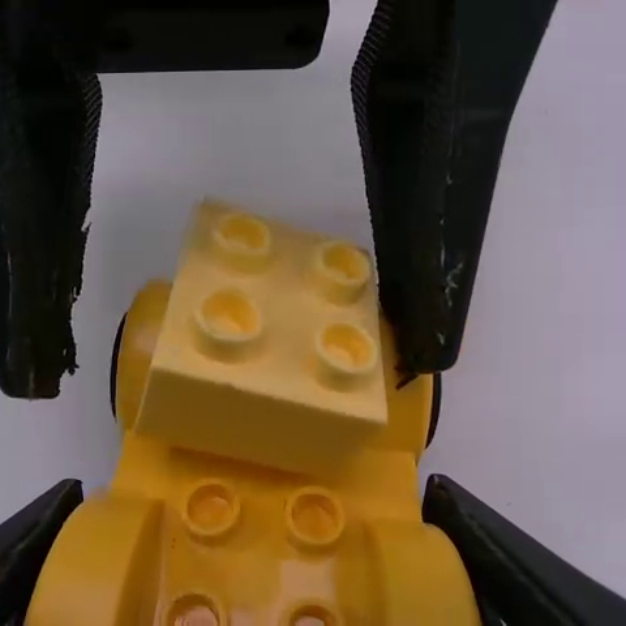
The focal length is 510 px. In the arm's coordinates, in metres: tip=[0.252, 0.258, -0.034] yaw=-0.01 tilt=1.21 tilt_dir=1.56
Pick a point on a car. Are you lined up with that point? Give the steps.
Car: pixel (264, 549)
Going straight down, the gripper lands at: (255, 506)
Gap right in the picture ≈ 0.001 m
Gap up in the picture ≈ -0.013 m
Picture right, in the arm's axes = (cos(yaw), sin(yaw)) = (cos(-0.01), sin(-0.01)) = (1.000, -0.010)
Picture up, in the arm's axes = (-sin(yaw), cos(yaw)) = (0.010, 1.000)
Move = gap right × picture right + gap up × picture up = 0.001 × (1.000, -0.010) + (-0.013) × (0.010, 1.000) = (0.001, -0.013) m
Target = tip + move = (0.252, 0.258) + (0.001, -0.013) = (0.253, 0.245) m
Distance to move = √(0.001² + (-0.013)²) = 0.013 m
Lined up (within 0.02 m)? 0.013 < 0.02, so yes
